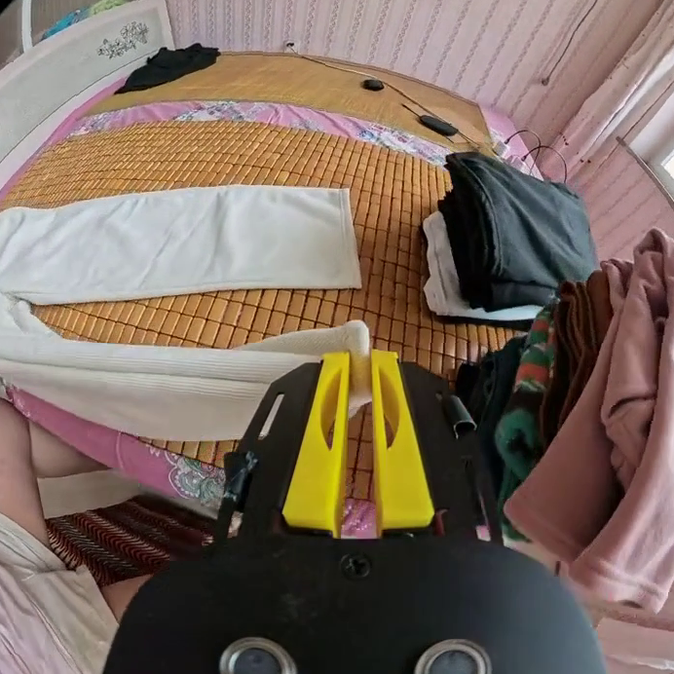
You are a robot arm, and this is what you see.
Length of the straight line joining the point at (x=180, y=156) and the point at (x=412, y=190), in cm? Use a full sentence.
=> The real-world distance between the point at (x=180, y=156) and the point at (x=412, y=190) is approximately 55.0 cm.
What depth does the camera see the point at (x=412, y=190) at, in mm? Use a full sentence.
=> The camera is separated from the point at (x=412, y=190) by 550 mm.
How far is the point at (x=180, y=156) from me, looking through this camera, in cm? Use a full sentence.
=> The camera sees the point at (x=180, y=156) at a depth of 51.6 cm.
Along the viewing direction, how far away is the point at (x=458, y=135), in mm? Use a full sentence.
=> The camera sees the point at (x=458, y=135) at a depth of 750 mm.
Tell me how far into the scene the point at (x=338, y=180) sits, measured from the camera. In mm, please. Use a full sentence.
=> The camera is separated from the point at (x=338, y=180) by 528 mm.
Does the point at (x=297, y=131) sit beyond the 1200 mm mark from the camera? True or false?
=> False.
